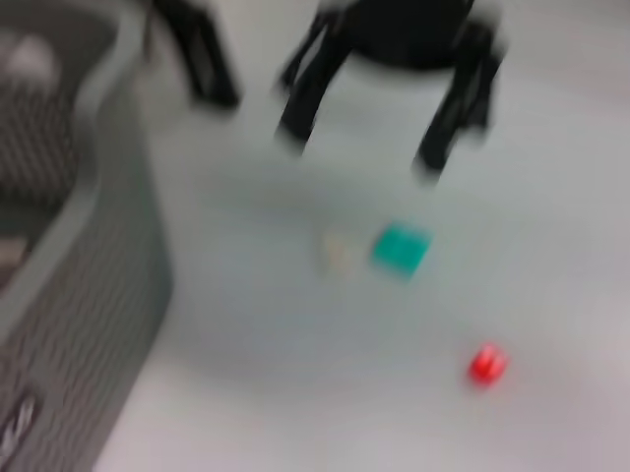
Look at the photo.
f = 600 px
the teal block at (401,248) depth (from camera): 39.0 centimetres.
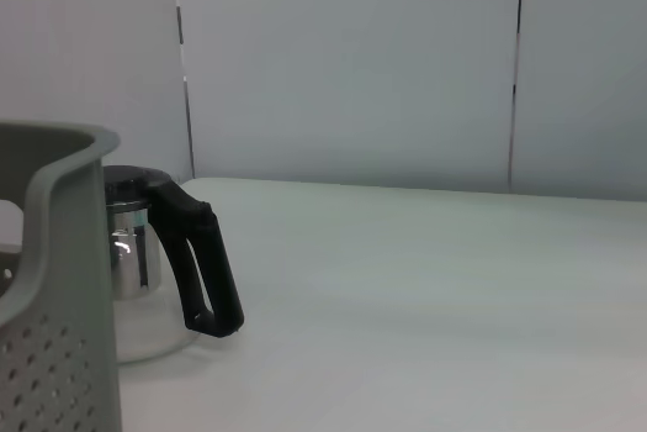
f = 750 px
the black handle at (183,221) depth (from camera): 46.9 centimetres.
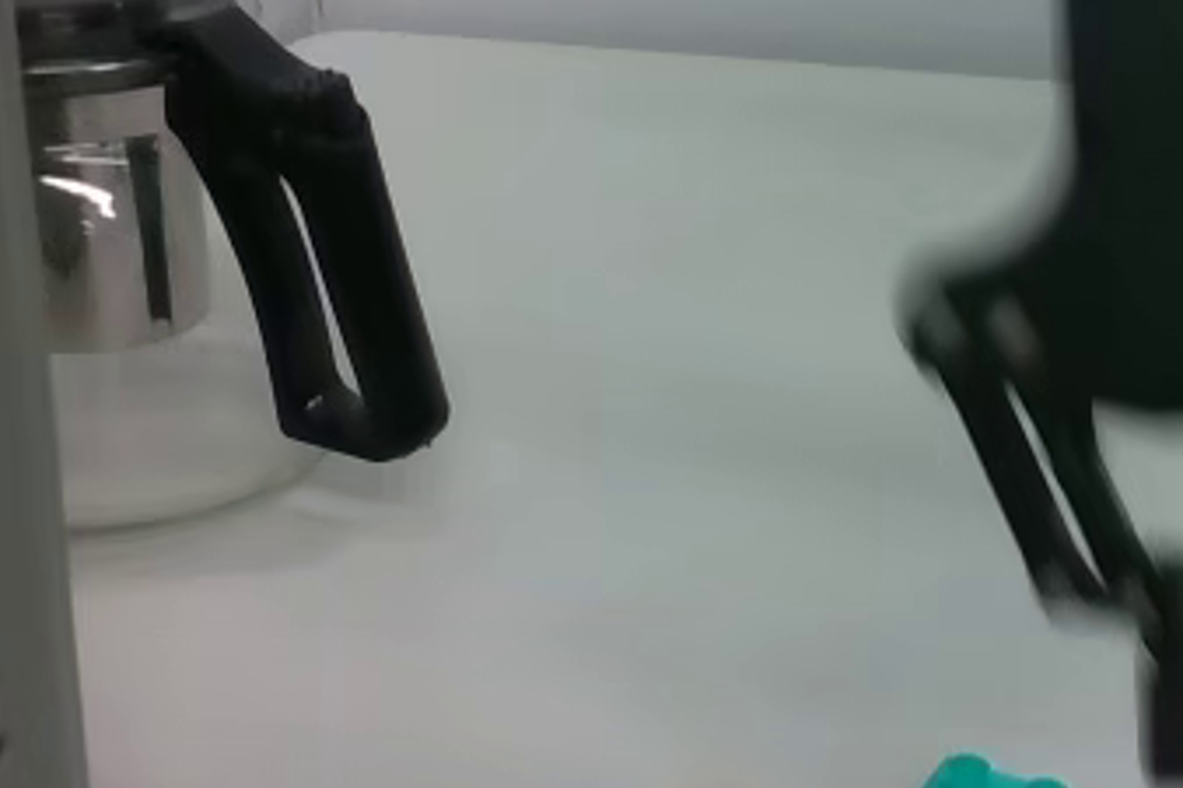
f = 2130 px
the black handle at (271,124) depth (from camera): 45.9 centimetres.
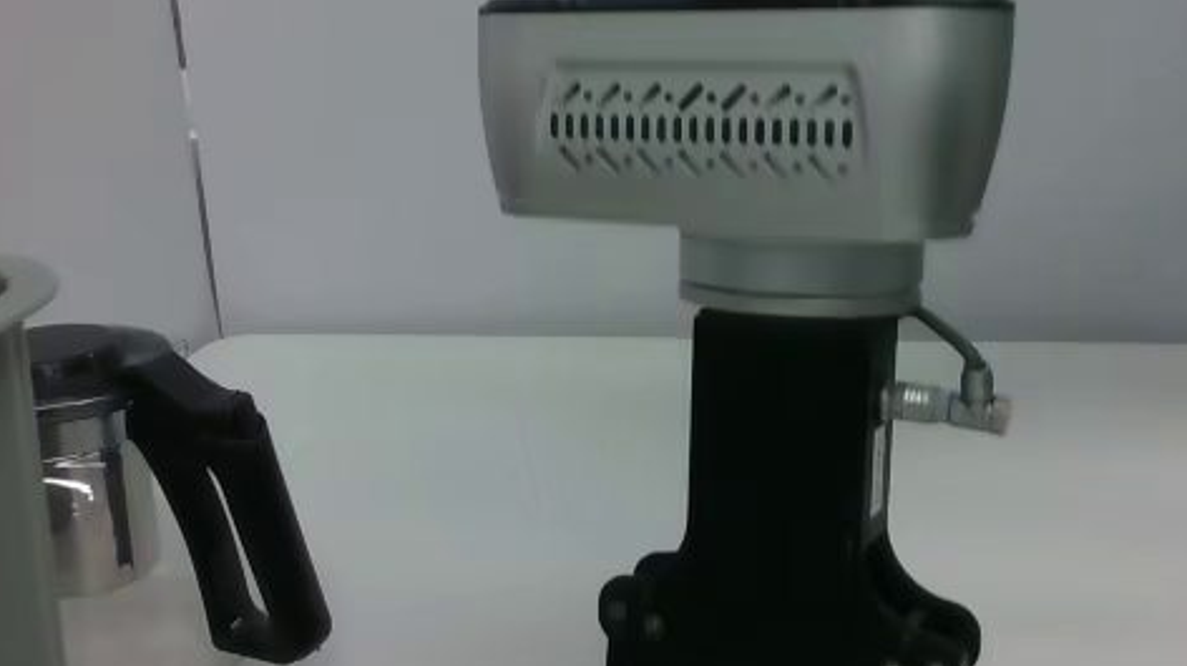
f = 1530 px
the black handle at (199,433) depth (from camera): 47.2 centimetres.
